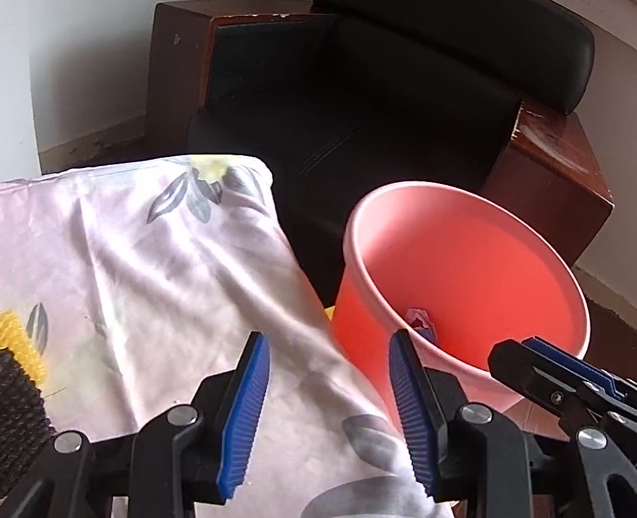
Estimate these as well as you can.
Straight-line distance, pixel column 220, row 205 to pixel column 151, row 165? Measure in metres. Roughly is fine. 0.07 m
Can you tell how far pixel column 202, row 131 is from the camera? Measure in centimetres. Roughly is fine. 71 cm
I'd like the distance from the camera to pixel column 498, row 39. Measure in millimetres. 802 mm
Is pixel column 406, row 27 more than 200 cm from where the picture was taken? no
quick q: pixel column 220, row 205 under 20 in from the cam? yes
